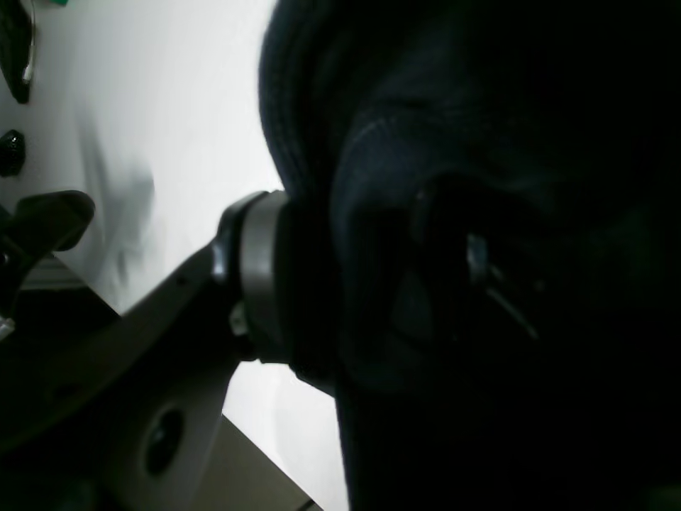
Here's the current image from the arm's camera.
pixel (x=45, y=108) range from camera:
59.4 centimeters
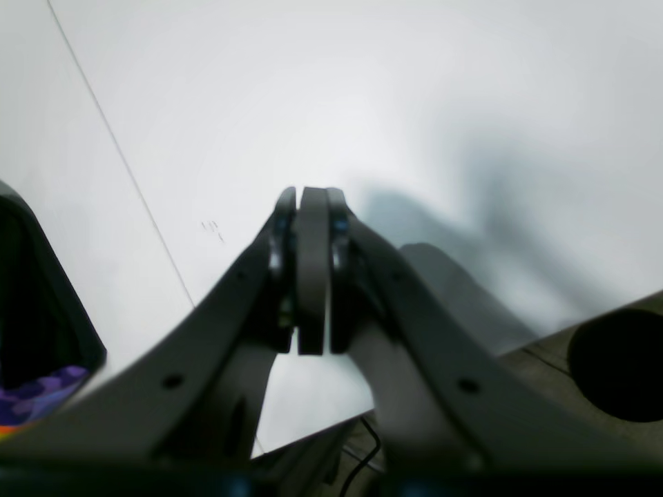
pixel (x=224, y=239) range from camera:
20.2 centimeters
